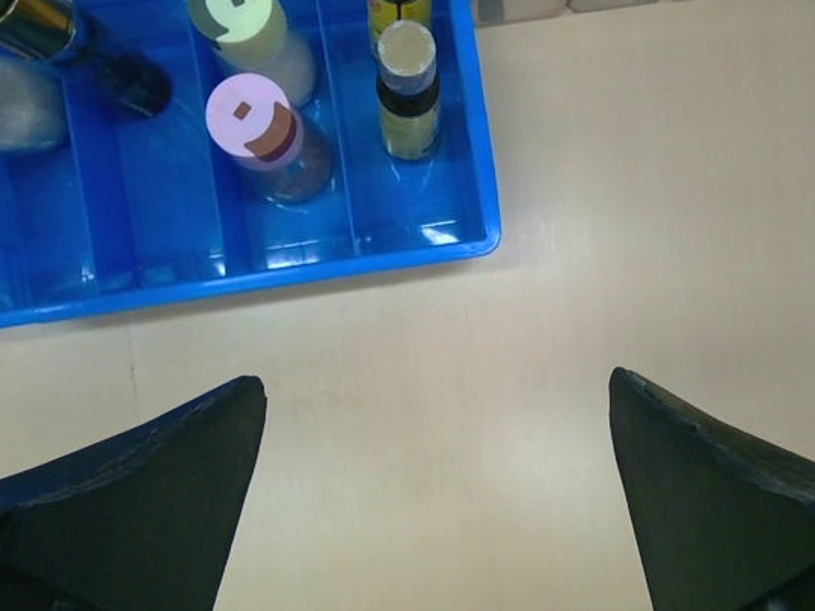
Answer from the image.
In the pointing direction, the distance still to close between the jaws and the blue plastic divided tray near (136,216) is 9.7 inches.
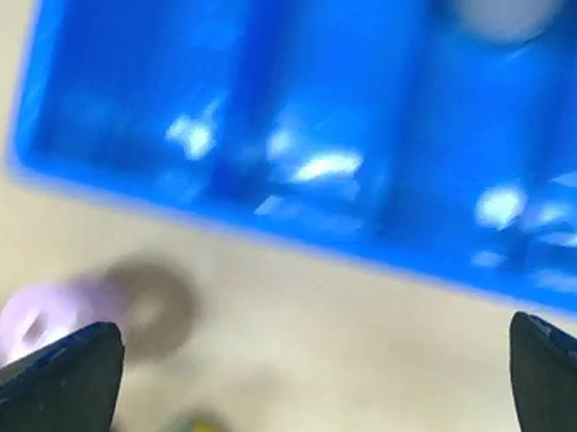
In the pointing direction, the distance still to close between the jaws and the blue bin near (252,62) is 8.4 inches.
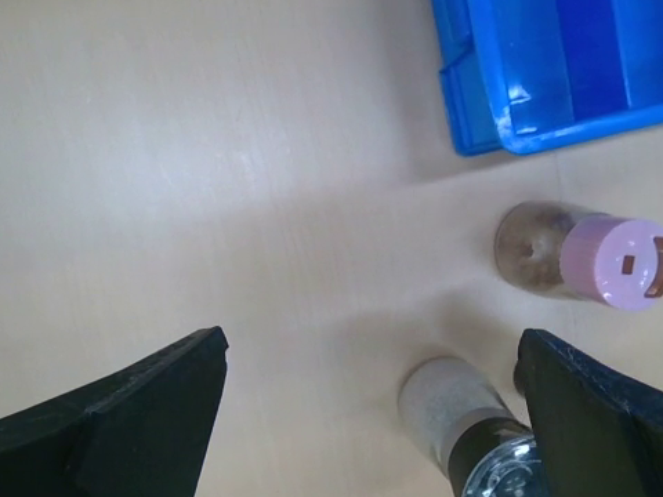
In the pointing direction, the distance still to close between the jaws and the silver-lidded jar near (459,420) is 1.6 inches.
